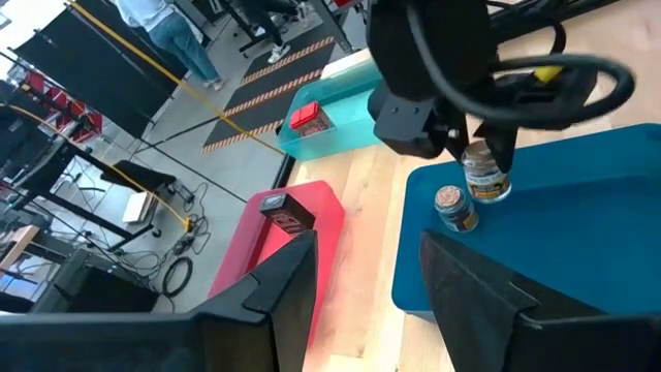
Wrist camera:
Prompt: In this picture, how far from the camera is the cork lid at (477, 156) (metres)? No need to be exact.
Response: 0.31 metres

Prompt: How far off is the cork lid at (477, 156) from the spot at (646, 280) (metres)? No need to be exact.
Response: 0.18 metres

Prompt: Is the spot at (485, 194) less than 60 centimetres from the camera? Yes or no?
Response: Yes

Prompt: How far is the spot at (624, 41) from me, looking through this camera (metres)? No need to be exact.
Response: 0.45 metres

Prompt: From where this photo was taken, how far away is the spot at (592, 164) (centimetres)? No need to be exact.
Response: 36 centimetres

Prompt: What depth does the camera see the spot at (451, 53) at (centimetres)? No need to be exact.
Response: 17 centimetres

